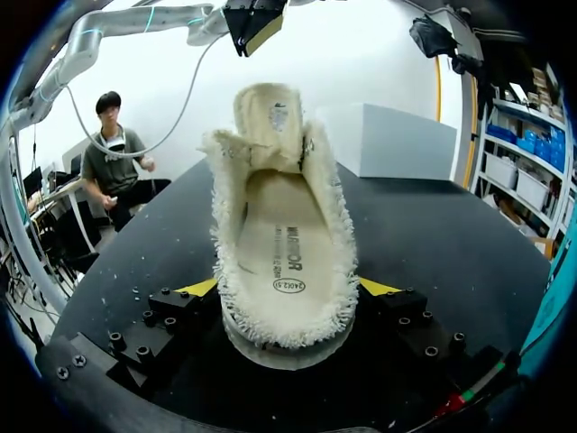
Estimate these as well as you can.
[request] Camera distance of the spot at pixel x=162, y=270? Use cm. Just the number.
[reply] 13.3
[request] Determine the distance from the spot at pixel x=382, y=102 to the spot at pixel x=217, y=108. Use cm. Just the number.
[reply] 134.1
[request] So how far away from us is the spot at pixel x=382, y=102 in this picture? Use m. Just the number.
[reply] 1.266
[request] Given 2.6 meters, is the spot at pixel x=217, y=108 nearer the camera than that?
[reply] yes
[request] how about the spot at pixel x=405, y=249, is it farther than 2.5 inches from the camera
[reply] yes
